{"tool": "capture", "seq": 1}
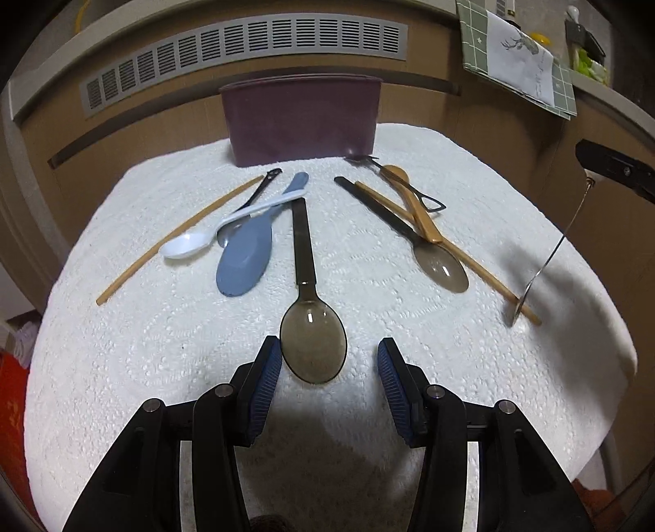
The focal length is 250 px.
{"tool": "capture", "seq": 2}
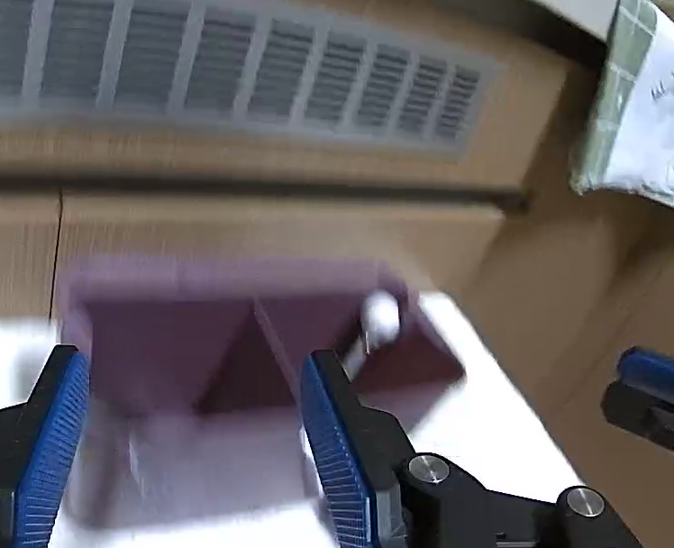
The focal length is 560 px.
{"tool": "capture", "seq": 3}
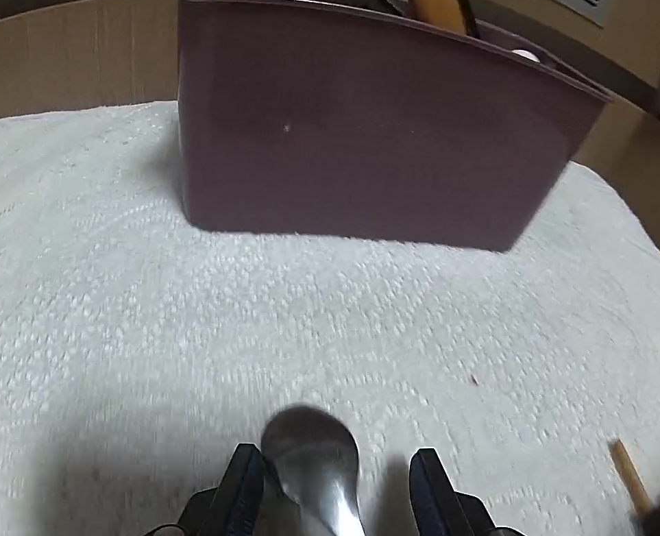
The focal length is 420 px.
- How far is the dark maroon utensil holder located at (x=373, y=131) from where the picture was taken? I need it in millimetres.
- ~161 millimetres
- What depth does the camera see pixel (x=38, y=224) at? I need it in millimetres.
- ~172 millimetres
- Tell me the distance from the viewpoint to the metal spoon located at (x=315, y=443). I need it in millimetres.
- ~123 millimetres
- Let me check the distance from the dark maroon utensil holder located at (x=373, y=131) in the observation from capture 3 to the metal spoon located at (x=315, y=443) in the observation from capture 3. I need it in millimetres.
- ~117 millimetres
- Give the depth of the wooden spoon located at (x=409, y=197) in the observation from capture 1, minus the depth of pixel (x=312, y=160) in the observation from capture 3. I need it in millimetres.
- 48 millimetres
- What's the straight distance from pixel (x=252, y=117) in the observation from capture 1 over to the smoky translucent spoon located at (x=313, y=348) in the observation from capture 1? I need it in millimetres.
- ~253 millimetres
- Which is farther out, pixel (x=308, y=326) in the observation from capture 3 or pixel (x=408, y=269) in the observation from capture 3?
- pixel (x=408, y=269) in the observation from capture 3
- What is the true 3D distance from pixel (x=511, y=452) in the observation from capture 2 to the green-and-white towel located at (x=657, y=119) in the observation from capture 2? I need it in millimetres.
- ~392 millimetres
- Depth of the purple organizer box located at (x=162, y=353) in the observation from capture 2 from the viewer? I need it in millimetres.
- ~259 millimetres
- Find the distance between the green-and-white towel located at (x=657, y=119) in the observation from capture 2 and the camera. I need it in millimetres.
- ~529 millimetres
